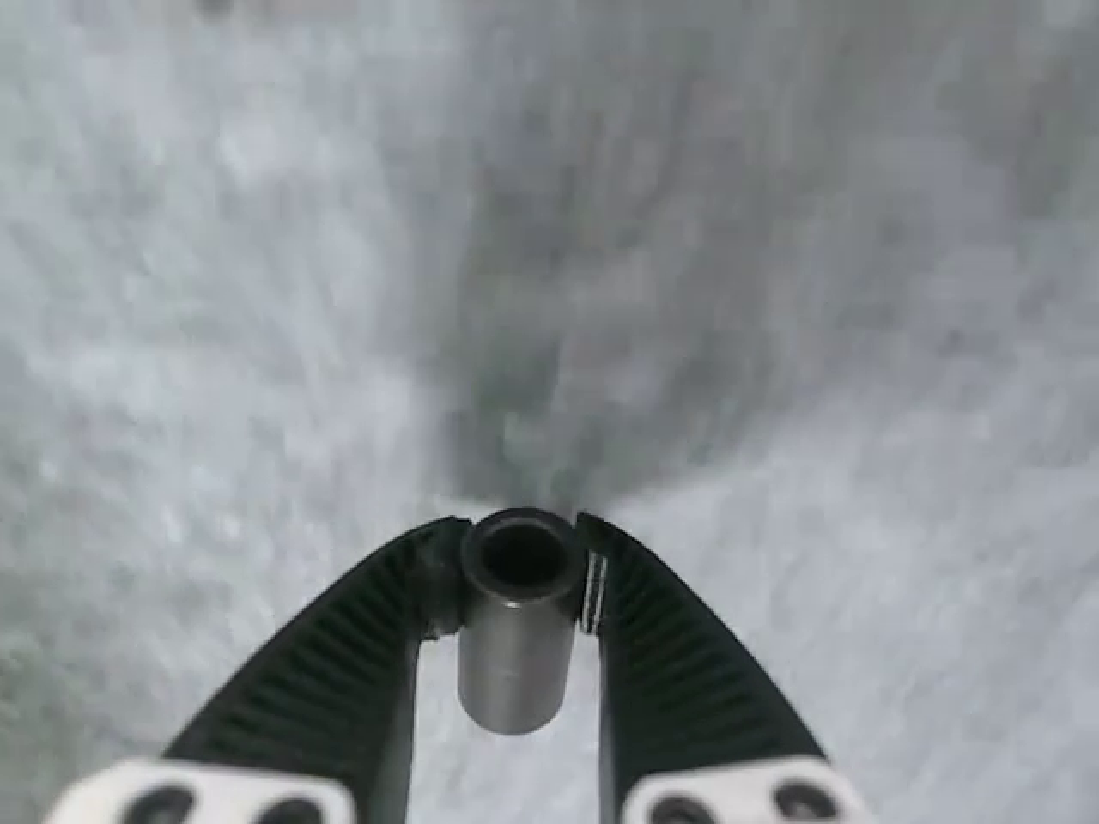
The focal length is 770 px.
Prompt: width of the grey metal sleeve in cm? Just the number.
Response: 1.7

